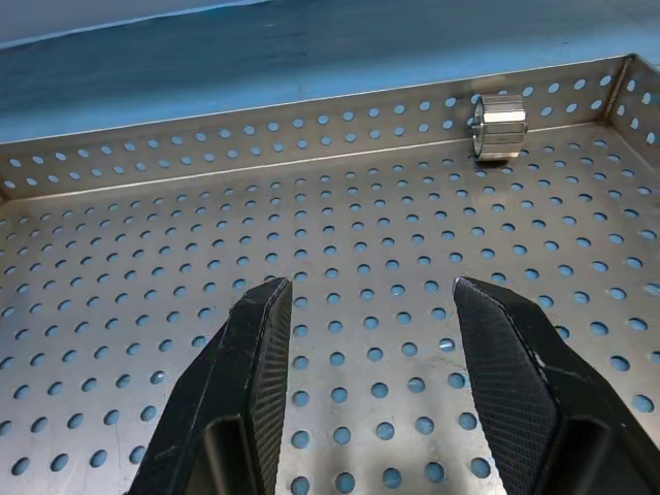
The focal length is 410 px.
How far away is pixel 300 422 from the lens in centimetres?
15.1

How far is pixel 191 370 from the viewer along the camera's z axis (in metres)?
0.068

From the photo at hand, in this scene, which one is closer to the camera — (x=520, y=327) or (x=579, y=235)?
(x=520, y=327)

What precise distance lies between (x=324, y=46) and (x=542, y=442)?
0.383 m

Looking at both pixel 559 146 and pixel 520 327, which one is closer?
pixel 520 327

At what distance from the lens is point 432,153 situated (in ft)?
0.831

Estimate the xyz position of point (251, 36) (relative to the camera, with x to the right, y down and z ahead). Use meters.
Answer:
(-0.076, -0.222, 0.415)

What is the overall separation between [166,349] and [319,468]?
0.286ft

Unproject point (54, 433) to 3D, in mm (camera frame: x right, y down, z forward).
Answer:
(-108, 73, 160)

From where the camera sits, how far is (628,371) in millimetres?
149

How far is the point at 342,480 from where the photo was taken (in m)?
0.137

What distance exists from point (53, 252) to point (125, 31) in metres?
0.373

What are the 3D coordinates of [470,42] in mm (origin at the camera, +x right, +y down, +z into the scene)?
(125, -178, 342)

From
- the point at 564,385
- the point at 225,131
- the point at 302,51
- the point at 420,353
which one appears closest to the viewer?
the point at 564,385

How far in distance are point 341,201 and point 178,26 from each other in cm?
38.1

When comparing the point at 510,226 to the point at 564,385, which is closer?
the point at 564,385

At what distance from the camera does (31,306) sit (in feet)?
0.679

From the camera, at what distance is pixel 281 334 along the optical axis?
0.288 ft

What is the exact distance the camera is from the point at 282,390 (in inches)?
3.30

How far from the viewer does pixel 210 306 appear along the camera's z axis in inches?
7.60

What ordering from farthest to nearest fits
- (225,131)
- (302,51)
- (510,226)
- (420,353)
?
1. (302,51)
2. (225,131)
3. (510,226)
4. (420,353)

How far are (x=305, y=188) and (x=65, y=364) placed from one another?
15.3cm

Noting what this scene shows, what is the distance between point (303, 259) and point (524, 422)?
0.148m
